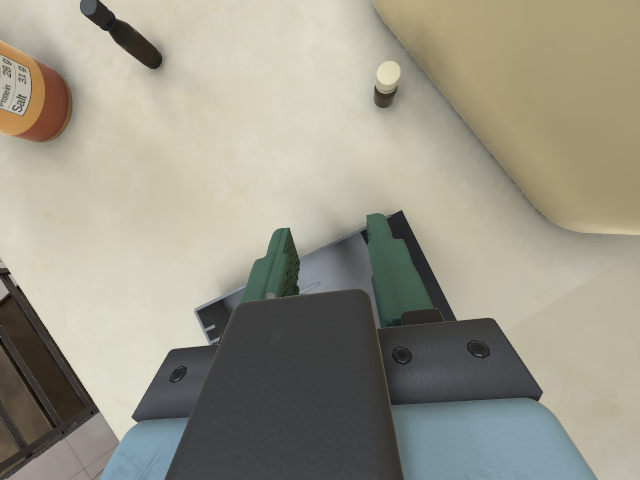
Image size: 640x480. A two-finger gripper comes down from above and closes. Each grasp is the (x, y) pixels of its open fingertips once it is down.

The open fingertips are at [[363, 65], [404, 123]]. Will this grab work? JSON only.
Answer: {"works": true}

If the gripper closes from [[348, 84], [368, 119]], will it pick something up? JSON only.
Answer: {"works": false, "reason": "slips"}

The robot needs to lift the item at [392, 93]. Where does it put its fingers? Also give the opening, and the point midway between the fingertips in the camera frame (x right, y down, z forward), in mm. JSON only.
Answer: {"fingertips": [[374, 59], [395, 126]], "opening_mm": 66, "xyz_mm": [61, -138, 241]}

